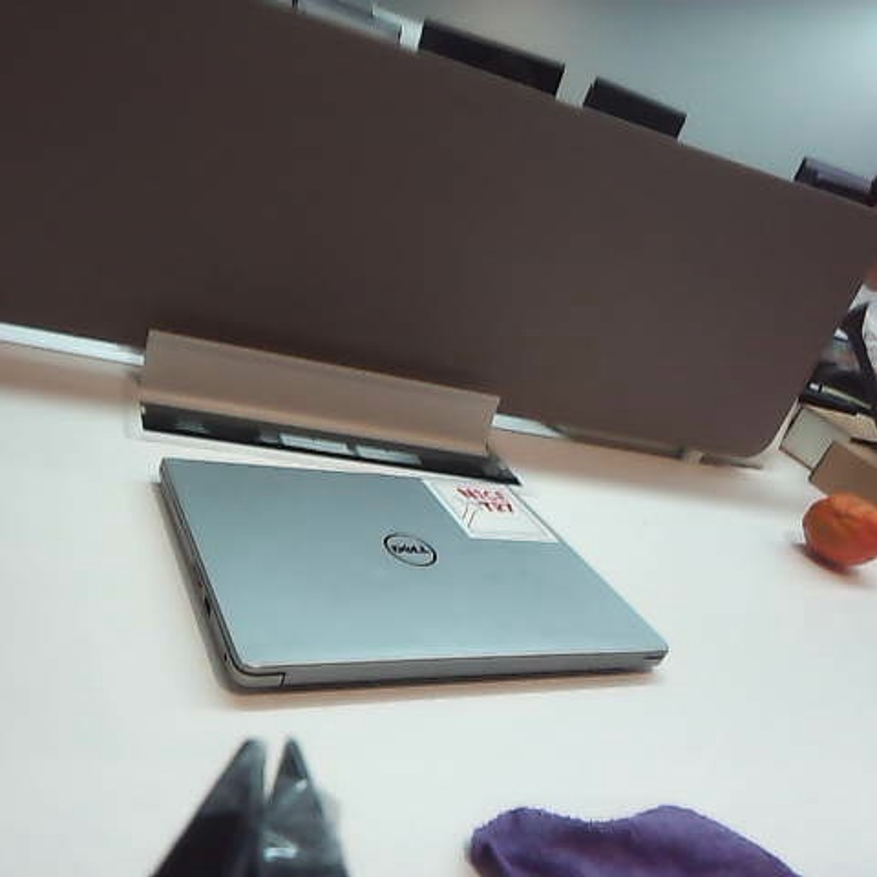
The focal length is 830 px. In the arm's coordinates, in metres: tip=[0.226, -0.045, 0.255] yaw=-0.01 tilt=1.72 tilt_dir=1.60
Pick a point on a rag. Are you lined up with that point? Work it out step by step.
Rag: at (612, 843)
Going straight down, the gripper lands: below the picture
Gap right in the picture ≈ 0.194 m
Gap up in the picture ≈ 0.237 m
Picture right, in the arm's axes = (cos(yaw), sin(yaw)) = (cos(-0.01), sin(-0.01)) = (1.000, -0.010)
Picture up, in the arm's axes = (-sin(yaw), cos(yaw)) = (0.010, 1.000)
Move = gap right * picture right + gap up * picture up = 0.194 * (1.000, -0.010) + 0.237 * (0.010, 1.000) = (0.196, 0.235) m
Goal = tip + move = (0.226, -0.045) + (0.196, 0.235) = (0.422, 0.190) m
Distance to move = sqrt(0.196^2 + 0.235^2) = 0.306 m
Lined up (within 0.02 m)? 0.306 >= 0.02, so no
